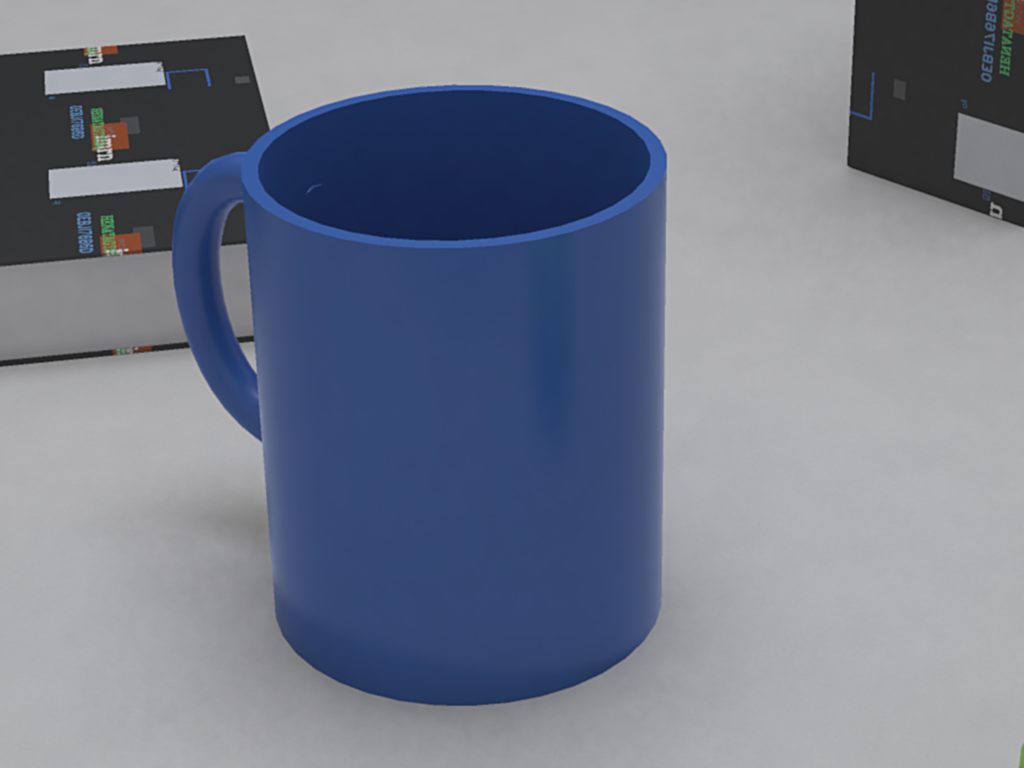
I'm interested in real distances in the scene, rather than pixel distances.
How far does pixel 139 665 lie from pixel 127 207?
16.2 cm

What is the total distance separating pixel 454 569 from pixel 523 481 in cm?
2.1

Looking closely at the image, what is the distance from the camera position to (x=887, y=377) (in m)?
0.56

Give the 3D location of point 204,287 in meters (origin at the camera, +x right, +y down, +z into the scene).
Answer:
(-0.063, -0.020, 0.490)

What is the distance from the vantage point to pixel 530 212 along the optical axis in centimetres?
47.6

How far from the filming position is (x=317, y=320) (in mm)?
416

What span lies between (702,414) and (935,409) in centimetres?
5.3

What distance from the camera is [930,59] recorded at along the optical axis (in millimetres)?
634

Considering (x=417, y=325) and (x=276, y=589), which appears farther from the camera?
(x=276, y=589)

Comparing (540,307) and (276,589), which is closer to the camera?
(540,307)

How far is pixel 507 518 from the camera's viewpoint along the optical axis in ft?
1.40

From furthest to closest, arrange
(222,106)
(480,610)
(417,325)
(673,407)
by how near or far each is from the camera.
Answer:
(222,106) > (673,407) > (480,610) > (417,325)

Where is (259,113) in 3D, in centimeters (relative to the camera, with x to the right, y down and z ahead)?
(-6.8, -7.2, 64.0)

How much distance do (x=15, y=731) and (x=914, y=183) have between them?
31.5 cm

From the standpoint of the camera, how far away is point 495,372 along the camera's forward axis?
1.354 feet

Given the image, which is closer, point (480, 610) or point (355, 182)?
point (480, 610)

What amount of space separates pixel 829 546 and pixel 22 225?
21.5 cm

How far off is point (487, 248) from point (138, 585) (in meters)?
0.13

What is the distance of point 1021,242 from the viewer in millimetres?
623

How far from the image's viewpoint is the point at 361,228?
0.47m

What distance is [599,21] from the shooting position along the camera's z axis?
2.566ft

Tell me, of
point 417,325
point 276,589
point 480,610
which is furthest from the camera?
point 276,589

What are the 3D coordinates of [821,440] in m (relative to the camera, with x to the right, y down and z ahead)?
(0.069, 0.013, 0.531)
